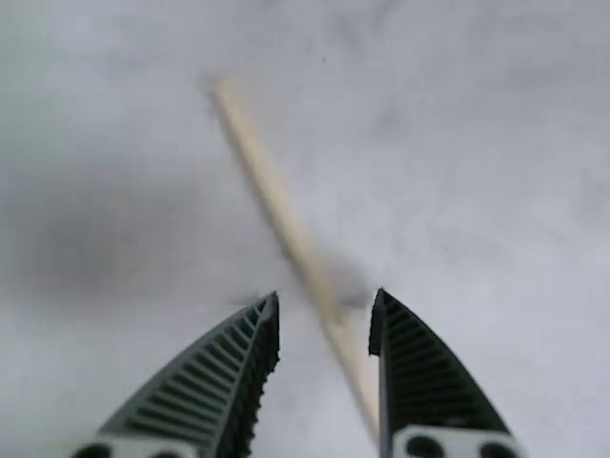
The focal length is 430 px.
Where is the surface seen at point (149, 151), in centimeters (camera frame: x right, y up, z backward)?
(-4.8, 2.5, -13.4)

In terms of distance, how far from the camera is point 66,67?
123 mm

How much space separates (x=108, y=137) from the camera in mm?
132

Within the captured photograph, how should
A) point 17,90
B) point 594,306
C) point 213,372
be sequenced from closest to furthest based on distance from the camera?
point 213,372 → point 17,90 → point 594,306

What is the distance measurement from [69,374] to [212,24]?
5.81 inches

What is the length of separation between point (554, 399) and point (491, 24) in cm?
16.0

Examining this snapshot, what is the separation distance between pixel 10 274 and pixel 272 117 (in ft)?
0.36

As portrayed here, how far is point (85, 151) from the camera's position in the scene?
13.4 cm

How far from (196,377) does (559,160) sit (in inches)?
5.00

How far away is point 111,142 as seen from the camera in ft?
0.43

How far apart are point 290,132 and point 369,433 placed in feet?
0.47

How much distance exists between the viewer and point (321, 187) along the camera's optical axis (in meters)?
0.14

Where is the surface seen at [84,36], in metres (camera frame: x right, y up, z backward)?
(-0.061, 0.054, -0.120)

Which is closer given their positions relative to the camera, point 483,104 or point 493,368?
point 483,104

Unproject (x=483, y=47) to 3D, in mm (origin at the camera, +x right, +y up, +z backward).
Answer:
(51, 52, -123)

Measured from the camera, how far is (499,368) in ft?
0.59

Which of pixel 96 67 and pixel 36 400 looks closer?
pixel 96 67

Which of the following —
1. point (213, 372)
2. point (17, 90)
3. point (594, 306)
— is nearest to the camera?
point (213, 372)

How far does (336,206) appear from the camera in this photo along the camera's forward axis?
0.472 ft

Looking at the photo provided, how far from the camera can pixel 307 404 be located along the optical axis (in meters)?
0.19

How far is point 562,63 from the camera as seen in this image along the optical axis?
0.413 feet

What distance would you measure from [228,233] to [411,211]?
6.3 centimetres
